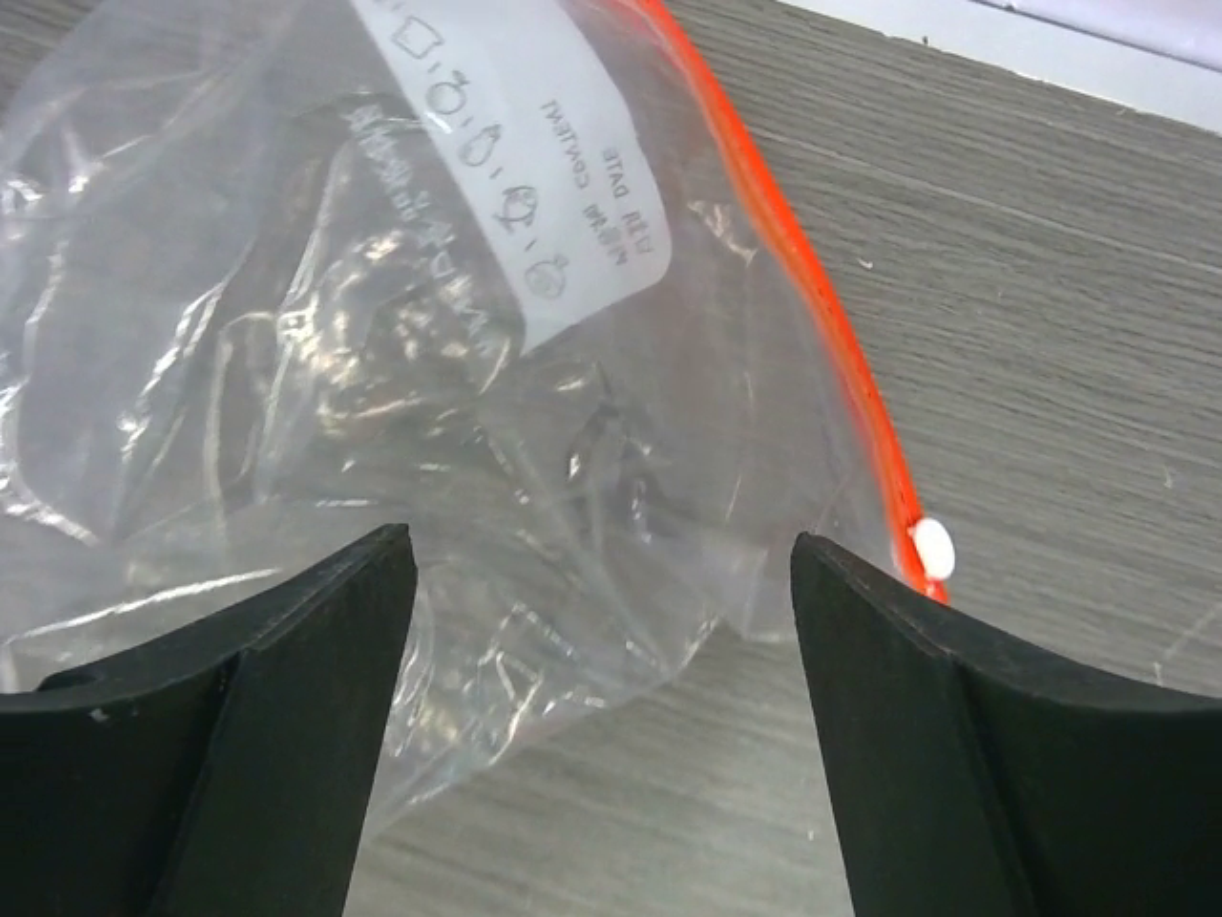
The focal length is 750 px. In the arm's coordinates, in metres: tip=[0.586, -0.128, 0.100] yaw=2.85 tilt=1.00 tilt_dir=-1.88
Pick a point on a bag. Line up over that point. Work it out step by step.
Bag: pixel (461, 268)
Going straight down, the gripper lands at: (597, 548)
Error right in the image ≈ -0.041 m
Error up in the image ≈ 0.082 m
Image right, in the arm's axes = (cos(yaw), sin(yaw)) = (cos(2.85), sin(2.85)) = (-0.958, 0.287)
Image up, in the arm's axes = (-sin(yaw), cos(yaw)) = (-0.287, -0.958)
Move = error right × image right + error up × image up = -0.041 × (-0.958, 0.287) + 0.082 × (-0.287, -0.958) = (0.016, -0.090) m
Target = tip + move = (0.586, -0.128) + (0.016, -0.090) = (0.602, -0.218) m
Distance to move = √(0.016² + (-0.090)²) = 0.091 m
Already lined up (within 0.02 m)? 0.091 ≥ 0.02, so no
